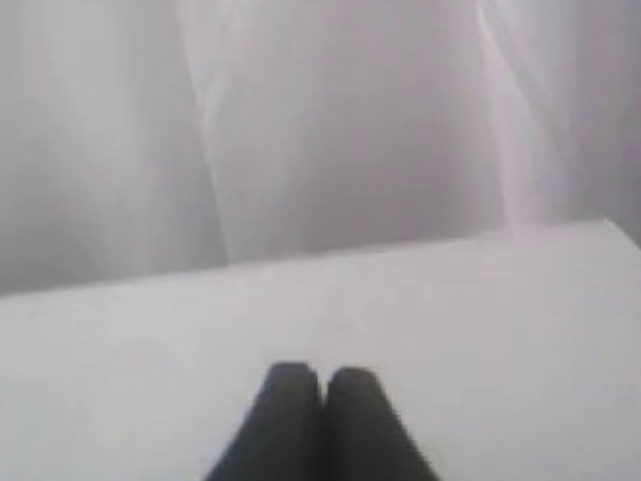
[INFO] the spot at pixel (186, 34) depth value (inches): 29.0
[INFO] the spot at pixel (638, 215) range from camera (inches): 31.7
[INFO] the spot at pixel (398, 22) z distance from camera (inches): 29.1
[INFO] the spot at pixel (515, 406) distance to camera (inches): 21.2
